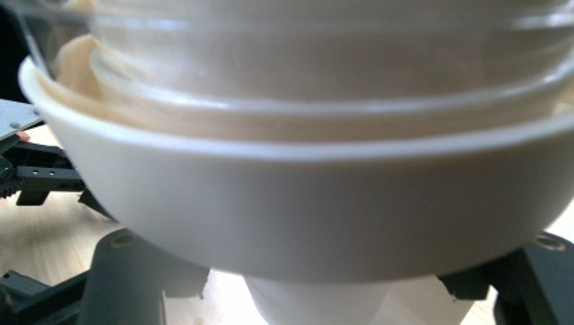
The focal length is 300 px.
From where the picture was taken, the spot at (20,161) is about 22.8 cm away.
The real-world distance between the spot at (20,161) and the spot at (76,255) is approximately 8.6 cm.
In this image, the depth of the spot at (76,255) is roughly 24.3 cm.
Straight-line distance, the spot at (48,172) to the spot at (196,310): 16.4 cm.
